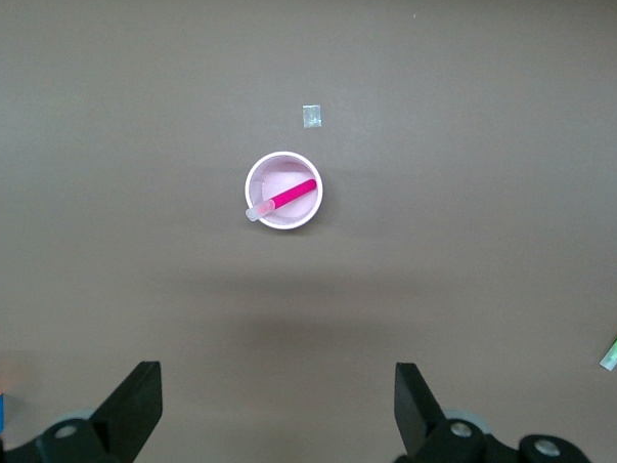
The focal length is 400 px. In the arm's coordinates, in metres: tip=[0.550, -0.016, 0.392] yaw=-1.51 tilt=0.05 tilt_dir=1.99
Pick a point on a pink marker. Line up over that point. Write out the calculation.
Pink marker: pixel (262, 209)
Where the gripper would land: (311, 235)
Error right in the picture ≈ -0.054 m
Error up in the picture ≈ 0.044 m
Picture right, in the arm's axes = (cos(yaw), sin(yaw)) = (cos(-1.51), sin(-1.51)) = (0.061, -0.998)
Picture up, in the arm's axes = (-sin(yaw), cos(yaw)) = (0.998, 0.061)
Move = error right * picture right + error up * picture up = -0.054 * (0.061, -0.998) + 0.044 * (0.998, 0.061) = (0.041, 0.057) m
New position = tip + move = (0.550, -0.016) + (0.041, 0.057) = (0.591, 0.041) m
Distance to move = sqrt(0.041^2 + 0.057^2) = 0.070 m
Lined up already (within 0.02 m)? 0.070 >= 0.02, so no
